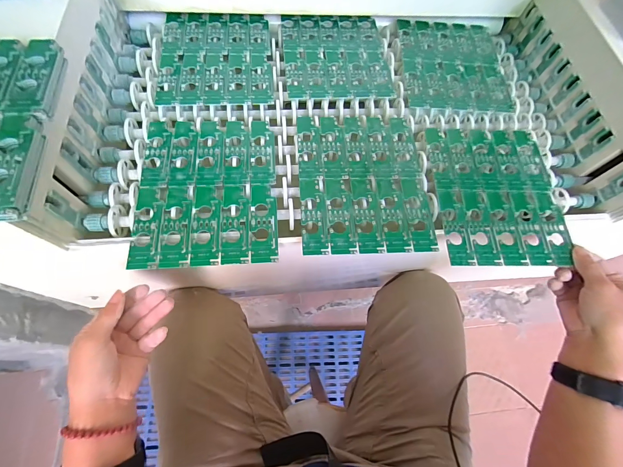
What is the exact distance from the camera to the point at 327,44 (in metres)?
0.518

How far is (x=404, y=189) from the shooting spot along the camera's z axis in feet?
1.333

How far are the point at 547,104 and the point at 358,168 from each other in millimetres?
377

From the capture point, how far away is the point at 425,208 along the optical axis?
39.7cm

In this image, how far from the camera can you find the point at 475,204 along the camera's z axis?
0.407 meters

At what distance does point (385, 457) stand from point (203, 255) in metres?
0.367

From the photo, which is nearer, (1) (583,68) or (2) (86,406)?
(2) (86,406)

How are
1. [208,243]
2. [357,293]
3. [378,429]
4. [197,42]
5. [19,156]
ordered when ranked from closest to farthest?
[19,156], [208,243], [378,429], [197,42], [357,293]

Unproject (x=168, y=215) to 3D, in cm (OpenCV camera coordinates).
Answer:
(-17.2, -2.1, 36.7)

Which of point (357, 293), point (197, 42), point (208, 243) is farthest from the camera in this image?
point (357, 293)

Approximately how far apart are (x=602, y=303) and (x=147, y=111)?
63.7cm

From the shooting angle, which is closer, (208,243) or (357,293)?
(208,243)

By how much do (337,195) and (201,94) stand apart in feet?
0.838

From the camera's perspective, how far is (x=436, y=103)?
0.480m

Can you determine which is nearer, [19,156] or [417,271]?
[19,156]

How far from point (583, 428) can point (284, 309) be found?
1.006m

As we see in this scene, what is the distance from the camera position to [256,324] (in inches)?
48.42

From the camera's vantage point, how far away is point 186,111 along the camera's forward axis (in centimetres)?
45.8

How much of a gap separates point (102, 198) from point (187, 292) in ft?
0.676

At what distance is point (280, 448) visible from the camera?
0.429 meters

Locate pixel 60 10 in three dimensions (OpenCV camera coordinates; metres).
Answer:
(-0.301, -0.267, 0.365)

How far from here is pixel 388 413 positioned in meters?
0.443

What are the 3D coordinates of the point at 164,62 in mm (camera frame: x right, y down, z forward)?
(-225, -262, 468)
